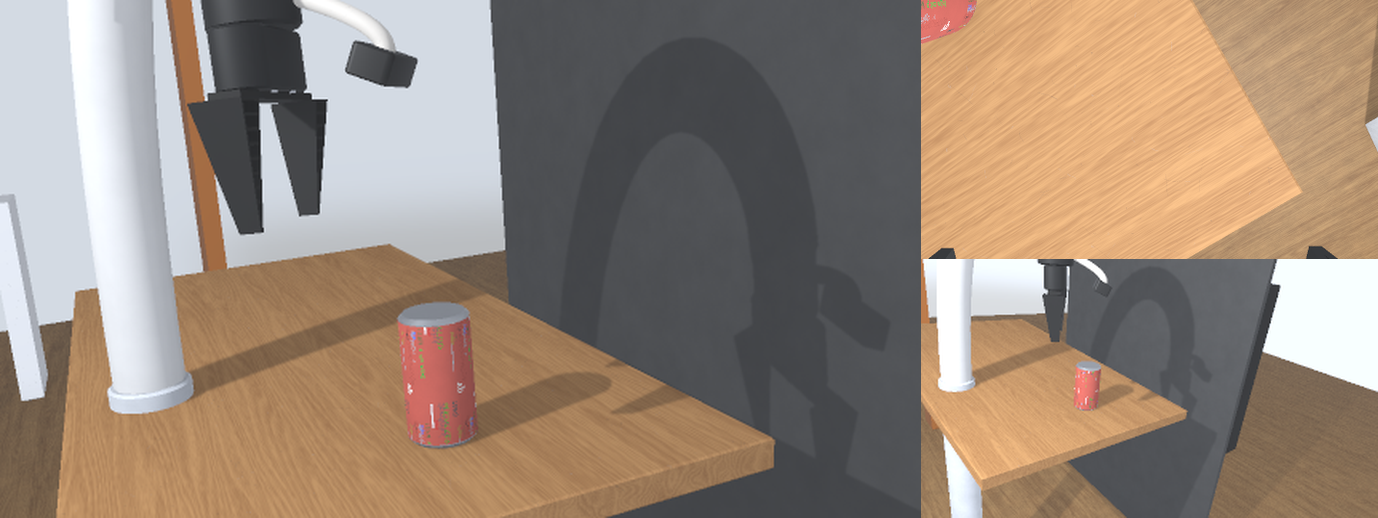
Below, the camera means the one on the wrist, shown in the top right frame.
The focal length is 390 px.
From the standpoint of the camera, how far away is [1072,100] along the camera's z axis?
0.34 m

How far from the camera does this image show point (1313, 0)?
4.032ft

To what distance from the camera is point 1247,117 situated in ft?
1.18

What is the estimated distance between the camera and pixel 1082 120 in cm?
34.3

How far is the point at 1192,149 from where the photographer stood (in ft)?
1.20

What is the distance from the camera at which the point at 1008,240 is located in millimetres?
377

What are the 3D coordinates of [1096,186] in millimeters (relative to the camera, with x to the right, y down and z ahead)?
(-51, 54, 367)

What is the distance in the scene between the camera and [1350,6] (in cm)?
124.9

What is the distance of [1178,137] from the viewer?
359 mm

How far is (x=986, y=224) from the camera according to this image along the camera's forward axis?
14.51 inches

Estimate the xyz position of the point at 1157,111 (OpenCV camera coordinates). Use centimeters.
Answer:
(0.6, -1.6, 34.8)
